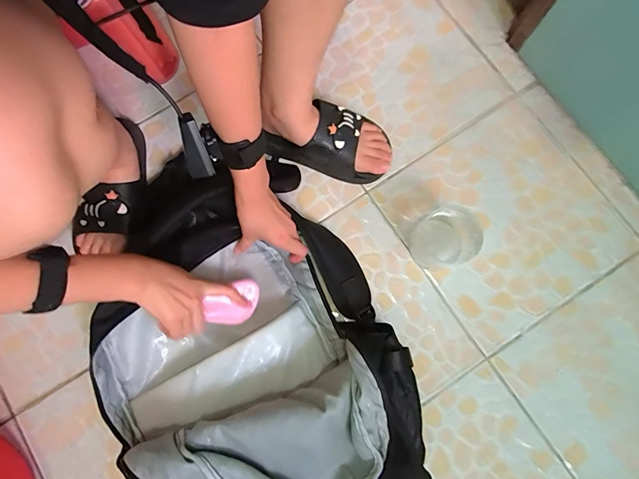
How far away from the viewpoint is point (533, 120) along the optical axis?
617 millimetres

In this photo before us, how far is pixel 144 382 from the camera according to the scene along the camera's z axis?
49.8 centimetres

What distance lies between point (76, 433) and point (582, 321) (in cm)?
73.6

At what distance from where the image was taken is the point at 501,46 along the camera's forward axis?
636mm

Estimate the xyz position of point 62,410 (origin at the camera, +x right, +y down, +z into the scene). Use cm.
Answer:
(-35.8, 23.8, 50.5)

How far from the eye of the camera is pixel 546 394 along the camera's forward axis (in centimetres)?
53.6

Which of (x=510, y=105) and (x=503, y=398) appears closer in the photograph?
(x=503, y=398)

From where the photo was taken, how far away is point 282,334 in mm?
509

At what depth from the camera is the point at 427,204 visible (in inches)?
23.05

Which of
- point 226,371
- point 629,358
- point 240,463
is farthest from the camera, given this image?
point 629,358

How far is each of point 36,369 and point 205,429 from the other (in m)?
0.28

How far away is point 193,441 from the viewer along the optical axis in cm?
42.7

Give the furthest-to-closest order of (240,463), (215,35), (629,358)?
(629,358), (240,463), (215,35)

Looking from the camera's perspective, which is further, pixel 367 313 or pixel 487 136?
pixel 487 136

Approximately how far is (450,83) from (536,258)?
0.31m

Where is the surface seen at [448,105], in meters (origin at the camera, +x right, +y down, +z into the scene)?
(0.210, -0.220, 0.618)

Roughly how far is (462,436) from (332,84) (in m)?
0.57

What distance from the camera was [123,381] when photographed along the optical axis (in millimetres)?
486

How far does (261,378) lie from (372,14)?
24.20 inches

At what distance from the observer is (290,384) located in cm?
51.2

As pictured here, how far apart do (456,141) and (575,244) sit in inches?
9.32

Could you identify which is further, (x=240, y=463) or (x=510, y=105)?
(x=510, y=105)

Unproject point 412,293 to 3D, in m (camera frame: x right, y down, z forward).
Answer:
(0.140, 0.082, 0.565)
